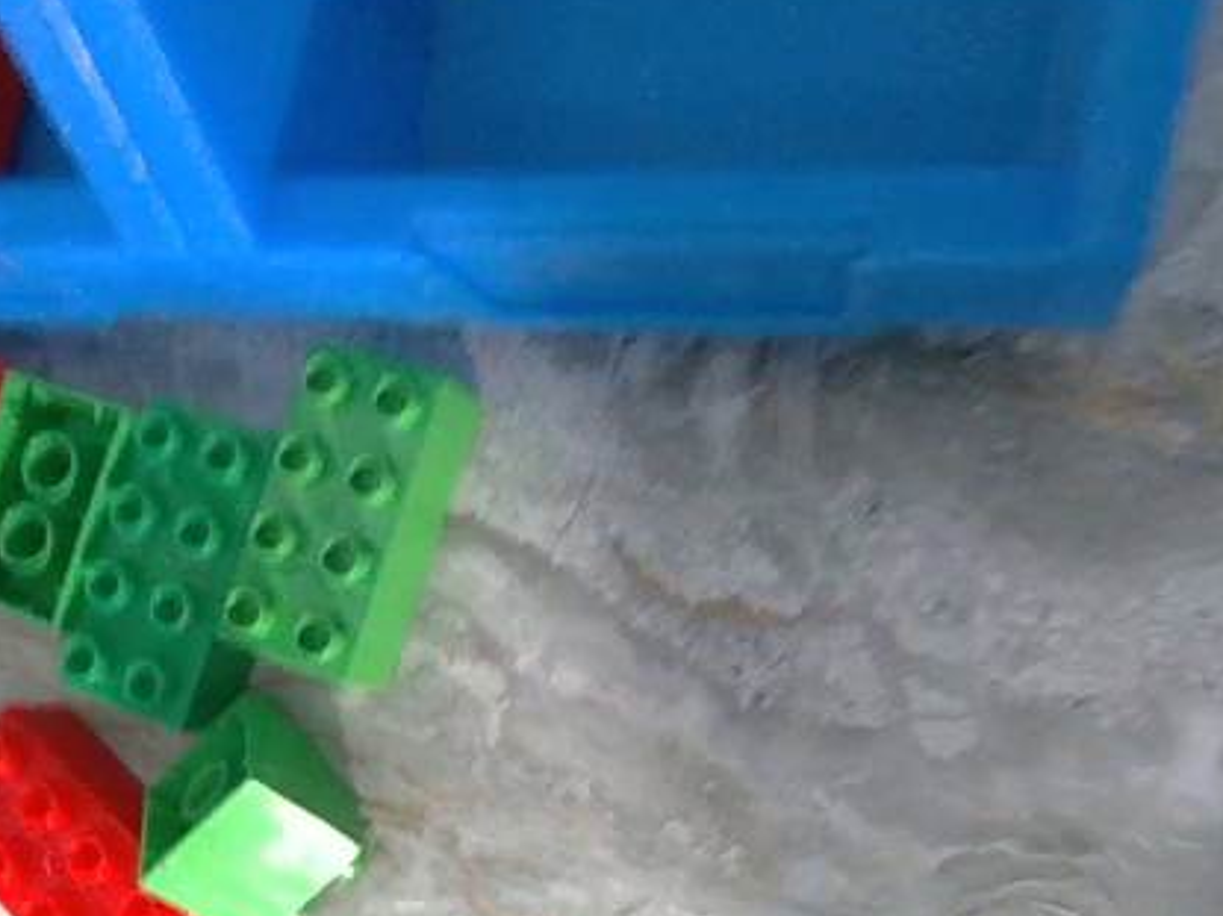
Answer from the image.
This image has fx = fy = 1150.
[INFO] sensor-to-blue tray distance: 24 cm
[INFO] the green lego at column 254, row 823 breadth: 4 cm
